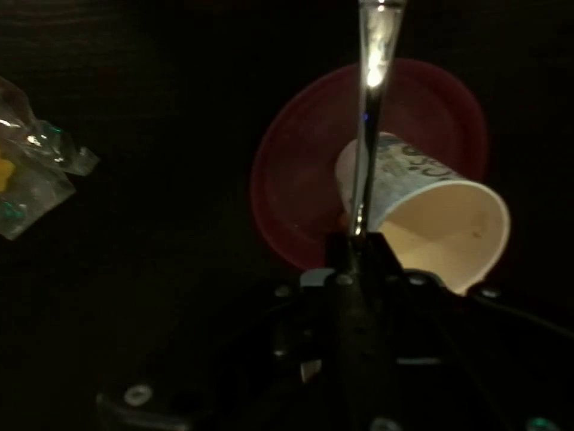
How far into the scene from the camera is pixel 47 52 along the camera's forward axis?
271 mm

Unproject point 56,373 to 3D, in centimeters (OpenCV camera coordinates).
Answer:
(-21.5, 14.7, 40.2)

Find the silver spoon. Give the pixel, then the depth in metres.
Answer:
(373, 78), 0.162 metres

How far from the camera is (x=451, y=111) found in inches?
12.94

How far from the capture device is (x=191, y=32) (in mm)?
279

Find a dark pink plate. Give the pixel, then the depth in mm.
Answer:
(286, 198), 346 mm

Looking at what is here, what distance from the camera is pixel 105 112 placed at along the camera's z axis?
0.295m

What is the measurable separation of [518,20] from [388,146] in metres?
0.127

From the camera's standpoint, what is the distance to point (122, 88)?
289mm

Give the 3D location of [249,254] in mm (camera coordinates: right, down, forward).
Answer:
(-33, 33, 373)

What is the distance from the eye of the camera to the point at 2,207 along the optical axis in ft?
1.016

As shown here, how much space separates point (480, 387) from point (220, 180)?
274 millimetres

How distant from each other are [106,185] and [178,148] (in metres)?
0.061

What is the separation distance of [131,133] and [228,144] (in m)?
0.069

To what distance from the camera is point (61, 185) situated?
1.025 feet

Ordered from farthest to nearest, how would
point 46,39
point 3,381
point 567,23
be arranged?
1. point 3,381
2. point 567,23
3. point 46,39

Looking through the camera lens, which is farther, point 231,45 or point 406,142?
point 406,142

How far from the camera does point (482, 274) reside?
27.3cm

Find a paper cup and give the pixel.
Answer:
(426,198)
